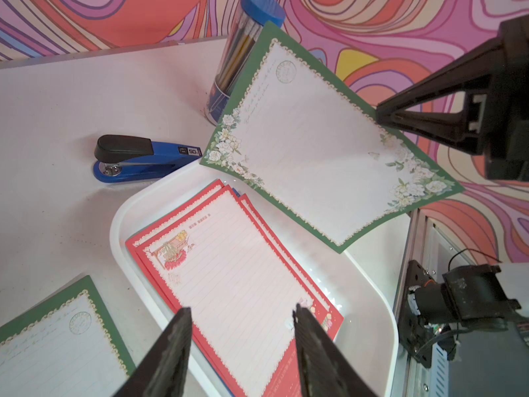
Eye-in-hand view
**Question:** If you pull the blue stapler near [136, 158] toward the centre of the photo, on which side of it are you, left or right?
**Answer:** right

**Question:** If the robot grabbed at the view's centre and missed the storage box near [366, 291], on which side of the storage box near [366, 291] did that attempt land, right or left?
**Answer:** left

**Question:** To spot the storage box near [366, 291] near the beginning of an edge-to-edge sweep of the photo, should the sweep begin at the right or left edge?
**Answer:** right

